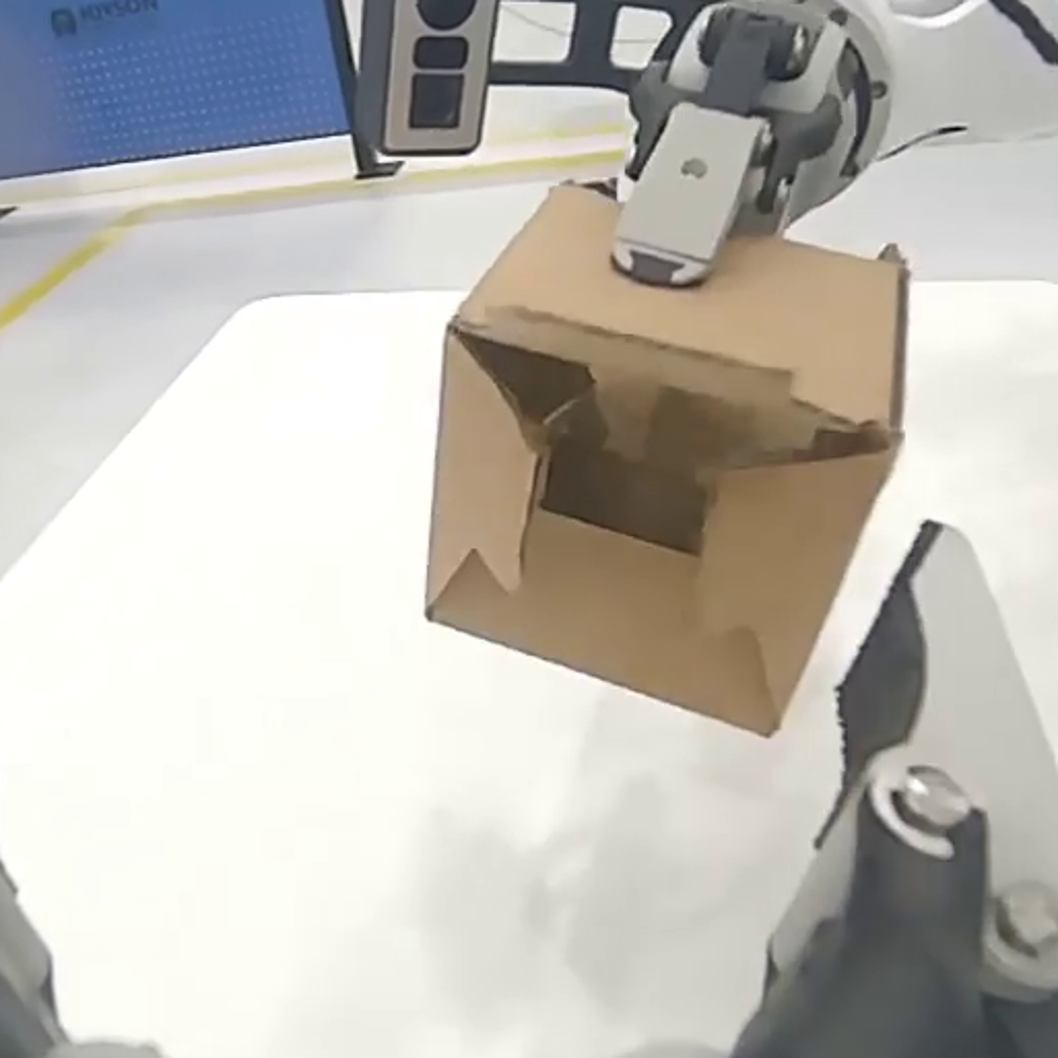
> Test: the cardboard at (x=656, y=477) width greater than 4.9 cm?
yes
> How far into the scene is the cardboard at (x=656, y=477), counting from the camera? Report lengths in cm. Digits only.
19.1
